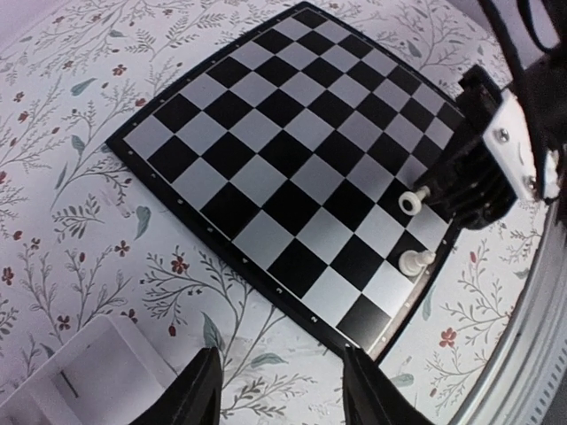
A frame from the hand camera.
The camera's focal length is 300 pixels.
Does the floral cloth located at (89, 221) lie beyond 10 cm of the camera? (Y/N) Y
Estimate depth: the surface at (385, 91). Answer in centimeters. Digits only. 26.9
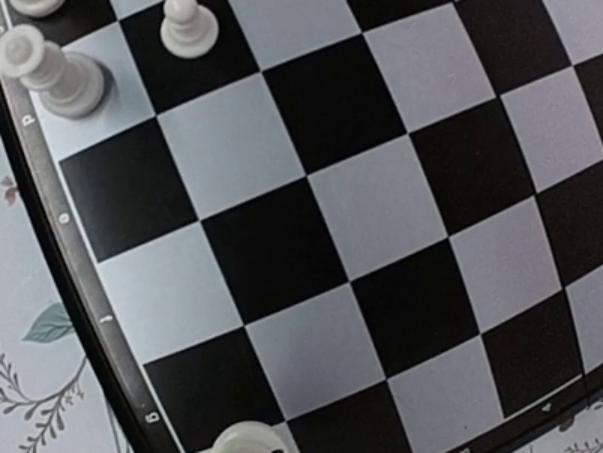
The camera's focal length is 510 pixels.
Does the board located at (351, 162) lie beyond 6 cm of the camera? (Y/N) Y
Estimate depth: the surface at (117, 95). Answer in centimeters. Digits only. 13.3
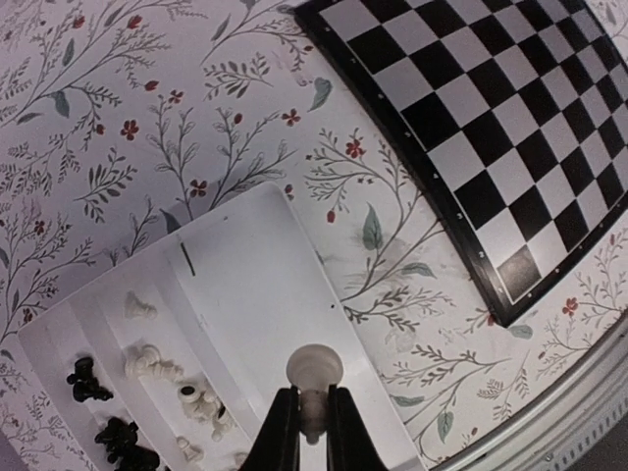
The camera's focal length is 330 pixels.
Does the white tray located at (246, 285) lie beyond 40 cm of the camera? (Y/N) N
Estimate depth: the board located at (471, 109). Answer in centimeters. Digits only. 20.8
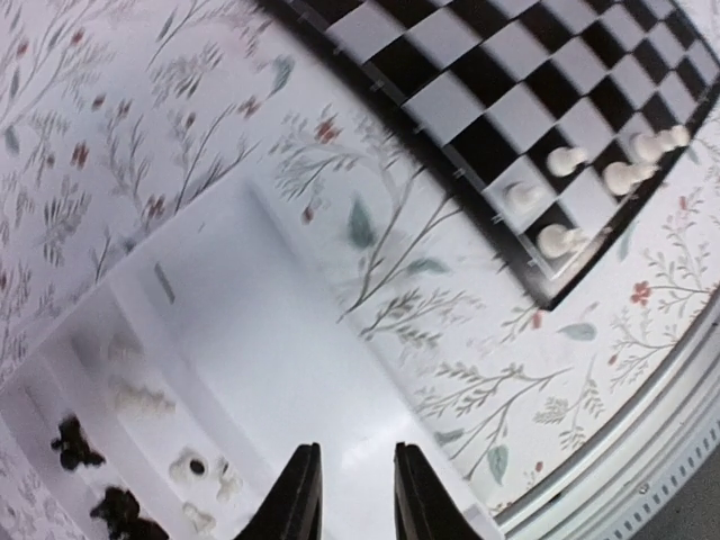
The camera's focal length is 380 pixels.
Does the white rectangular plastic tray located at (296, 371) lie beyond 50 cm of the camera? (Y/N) N
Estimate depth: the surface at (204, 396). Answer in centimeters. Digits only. 21.4
